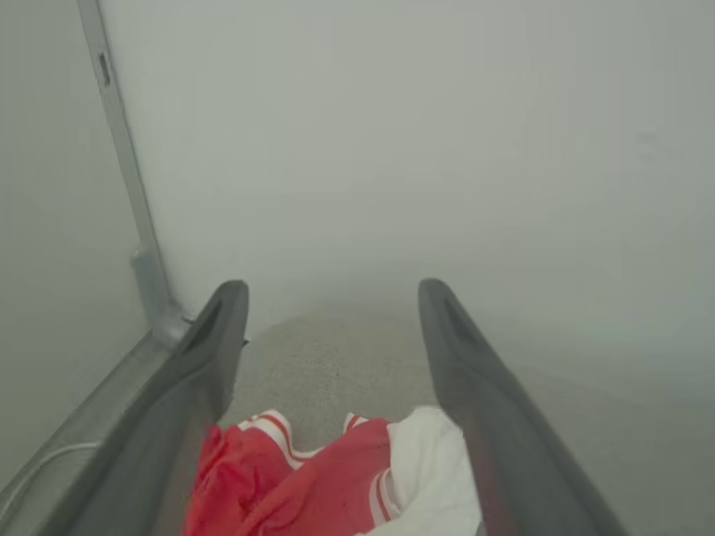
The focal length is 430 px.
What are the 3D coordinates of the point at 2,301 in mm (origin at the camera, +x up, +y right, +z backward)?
(-39, -409, -475)

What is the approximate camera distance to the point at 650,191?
398 millimetres

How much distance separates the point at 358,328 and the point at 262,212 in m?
0.276

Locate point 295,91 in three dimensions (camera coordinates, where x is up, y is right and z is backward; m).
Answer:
(0.201, -0.071, -0.485)

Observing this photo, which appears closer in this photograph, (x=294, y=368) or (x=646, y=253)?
(x=294, y=368)

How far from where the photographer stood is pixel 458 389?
7.8cm

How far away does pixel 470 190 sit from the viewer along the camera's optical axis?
468mm

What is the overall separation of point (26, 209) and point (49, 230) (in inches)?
1.66

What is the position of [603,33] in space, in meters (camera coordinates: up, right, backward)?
(0.193, 0.201, -0.348)

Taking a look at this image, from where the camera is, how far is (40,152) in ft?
1.537

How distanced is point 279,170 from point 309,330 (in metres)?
0.243

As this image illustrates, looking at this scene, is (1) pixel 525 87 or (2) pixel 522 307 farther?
(2) pixel 522 307

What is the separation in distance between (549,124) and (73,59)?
51.9 centimetres

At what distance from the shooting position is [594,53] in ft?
1.175

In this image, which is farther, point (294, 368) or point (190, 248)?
point (190, 248)

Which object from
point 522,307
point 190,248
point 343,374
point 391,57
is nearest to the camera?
point 343,374

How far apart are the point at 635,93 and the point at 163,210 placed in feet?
2.127

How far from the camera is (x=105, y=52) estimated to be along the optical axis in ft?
1.668

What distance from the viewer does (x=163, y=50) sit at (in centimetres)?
52.4

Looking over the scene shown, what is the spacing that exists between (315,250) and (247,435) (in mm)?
378

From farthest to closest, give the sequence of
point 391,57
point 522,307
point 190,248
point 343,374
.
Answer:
point 190,248
point 522,307
point 391,57
point 343,374

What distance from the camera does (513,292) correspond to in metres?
0.514

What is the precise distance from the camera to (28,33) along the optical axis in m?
0.414
